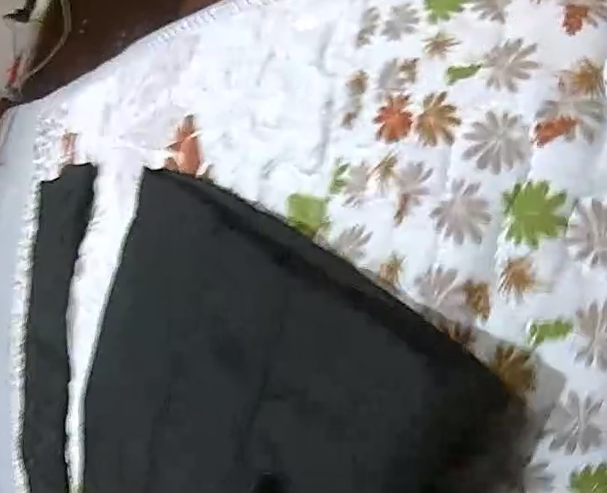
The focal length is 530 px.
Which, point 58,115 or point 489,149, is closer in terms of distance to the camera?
point 489,149

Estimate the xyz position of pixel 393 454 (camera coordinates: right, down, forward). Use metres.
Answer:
(0.018, 0.042, 0.099)

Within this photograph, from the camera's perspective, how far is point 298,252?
0.150m

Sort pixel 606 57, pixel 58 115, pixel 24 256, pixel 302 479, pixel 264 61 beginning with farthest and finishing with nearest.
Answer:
1. pixel 24 256
2. pixel 58 115
3. pixel 264 61
4. pixel 302 479
5. pixel 606 57

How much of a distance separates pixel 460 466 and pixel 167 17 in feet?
6.223

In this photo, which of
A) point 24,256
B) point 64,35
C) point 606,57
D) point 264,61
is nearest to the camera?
point 606,57

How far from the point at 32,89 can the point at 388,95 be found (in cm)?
168.3

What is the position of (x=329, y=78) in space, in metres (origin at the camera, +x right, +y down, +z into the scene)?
(0.008, -0.054, 0.160)

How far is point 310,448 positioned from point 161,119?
202 millimetres

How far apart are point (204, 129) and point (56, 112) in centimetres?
44.2

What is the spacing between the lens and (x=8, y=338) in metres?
0.749

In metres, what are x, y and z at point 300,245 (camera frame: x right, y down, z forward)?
(-0.001, 0.000, 0.153)

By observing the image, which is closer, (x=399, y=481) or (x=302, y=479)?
(x=399, y=481)

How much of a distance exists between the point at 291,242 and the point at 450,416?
0.076 metres

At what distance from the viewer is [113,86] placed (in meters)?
0.352

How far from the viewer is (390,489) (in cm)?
9.8

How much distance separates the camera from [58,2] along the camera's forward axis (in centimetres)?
148.8

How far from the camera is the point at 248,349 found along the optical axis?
148 millimetres

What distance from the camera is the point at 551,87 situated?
101 mm

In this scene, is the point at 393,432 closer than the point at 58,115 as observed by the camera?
Yes

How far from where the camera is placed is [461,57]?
0.393 feet

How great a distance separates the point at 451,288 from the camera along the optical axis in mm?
113

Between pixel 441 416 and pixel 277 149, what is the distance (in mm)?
111
